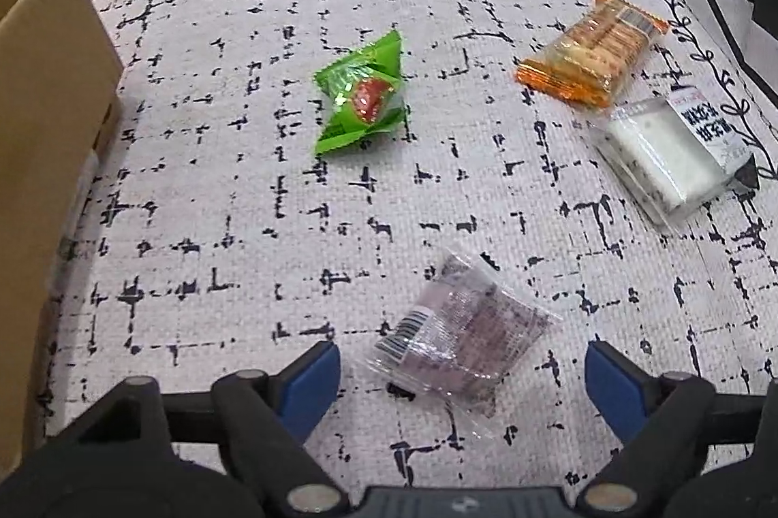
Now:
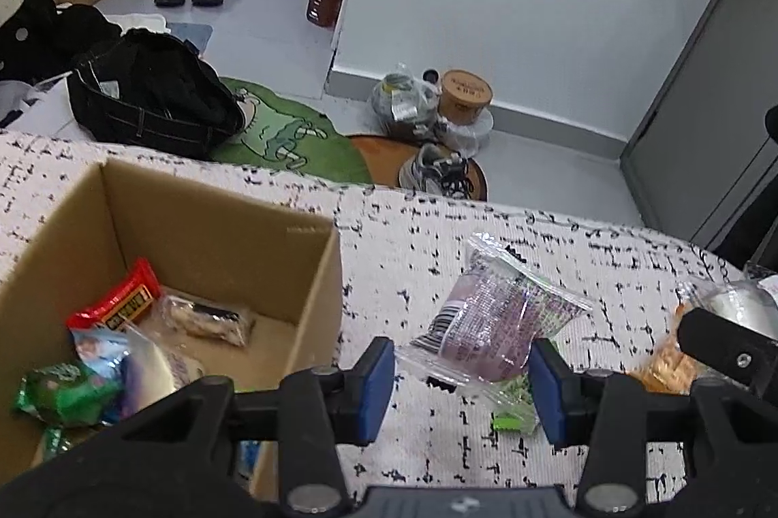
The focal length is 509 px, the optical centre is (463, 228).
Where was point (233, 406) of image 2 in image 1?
on the gripper
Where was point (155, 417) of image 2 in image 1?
on the gripper
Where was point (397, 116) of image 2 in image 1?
out of view
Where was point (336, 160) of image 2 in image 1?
hidden
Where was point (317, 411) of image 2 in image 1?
on the gripper
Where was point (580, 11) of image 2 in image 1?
out of view
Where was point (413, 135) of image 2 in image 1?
out of view
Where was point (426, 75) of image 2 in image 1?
out of view
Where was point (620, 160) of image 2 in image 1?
out of view
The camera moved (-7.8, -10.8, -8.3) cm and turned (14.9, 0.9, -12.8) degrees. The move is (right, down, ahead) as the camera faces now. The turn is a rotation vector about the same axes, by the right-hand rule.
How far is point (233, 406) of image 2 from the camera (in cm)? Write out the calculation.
Same point in image 1: it moves with the camera, so can't triangulate
Depth ≈ 8.7 cm
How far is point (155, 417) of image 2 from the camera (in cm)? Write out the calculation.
Same point in image 1: it moves with the camera, so can't triangulate
Depth ≈ 7.4 cm
